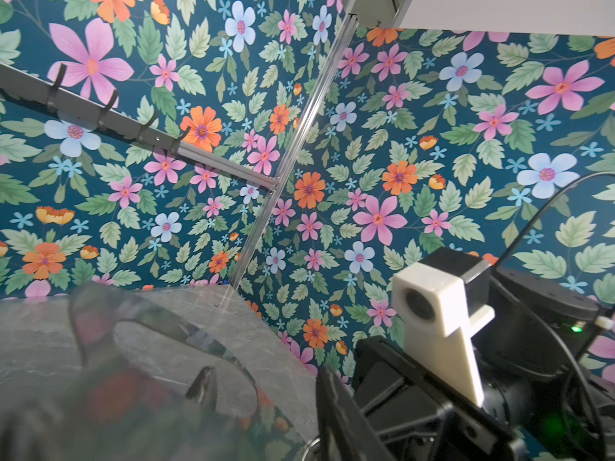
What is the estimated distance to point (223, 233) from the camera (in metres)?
0.860

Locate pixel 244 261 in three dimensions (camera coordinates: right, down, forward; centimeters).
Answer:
(-25.2, 11.5, 98.0)

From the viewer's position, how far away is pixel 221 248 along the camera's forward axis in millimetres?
881

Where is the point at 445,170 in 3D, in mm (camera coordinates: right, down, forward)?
(333, -138, 702)

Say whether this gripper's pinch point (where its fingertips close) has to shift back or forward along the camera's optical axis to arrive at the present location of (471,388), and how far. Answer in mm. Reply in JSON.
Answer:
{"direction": "forward", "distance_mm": 79}

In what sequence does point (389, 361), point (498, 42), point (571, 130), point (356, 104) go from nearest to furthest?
point (389, 361) → point (571, 130) → point (498, 42) → point (356, 104)

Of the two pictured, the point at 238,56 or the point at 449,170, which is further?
the point at 449,170

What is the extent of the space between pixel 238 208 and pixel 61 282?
0.509 meters

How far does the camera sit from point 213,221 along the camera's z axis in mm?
800

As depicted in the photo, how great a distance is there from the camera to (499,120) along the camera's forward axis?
0.659m

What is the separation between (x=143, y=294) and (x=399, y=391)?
0.706 m

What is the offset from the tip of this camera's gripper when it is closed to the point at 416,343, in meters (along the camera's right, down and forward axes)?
(0.090, 0.023, 0.104)

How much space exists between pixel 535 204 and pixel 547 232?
0.189 feet

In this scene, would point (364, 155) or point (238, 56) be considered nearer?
point (238, 56)

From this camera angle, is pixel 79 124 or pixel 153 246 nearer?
pixel 79 124

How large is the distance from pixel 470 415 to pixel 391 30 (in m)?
0.917

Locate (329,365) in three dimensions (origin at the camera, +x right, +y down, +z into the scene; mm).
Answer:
(61, 389, 809)

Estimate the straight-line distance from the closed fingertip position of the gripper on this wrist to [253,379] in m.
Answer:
0.600

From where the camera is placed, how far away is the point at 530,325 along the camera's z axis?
0.207m

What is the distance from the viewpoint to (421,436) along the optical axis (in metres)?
0.160

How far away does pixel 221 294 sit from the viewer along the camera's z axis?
2.796ft

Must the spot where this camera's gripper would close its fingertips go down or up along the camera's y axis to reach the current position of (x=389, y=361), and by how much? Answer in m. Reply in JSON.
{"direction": "down", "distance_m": 0.038}

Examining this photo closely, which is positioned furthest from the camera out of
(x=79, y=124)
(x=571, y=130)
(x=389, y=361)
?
(x=571, y=130)

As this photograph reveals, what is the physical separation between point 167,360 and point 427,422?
21.34 inches

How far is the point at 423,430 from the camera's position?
15.9cm

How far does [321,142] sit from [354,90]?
0.172 meters

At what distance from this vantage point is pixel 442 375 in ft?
0.603
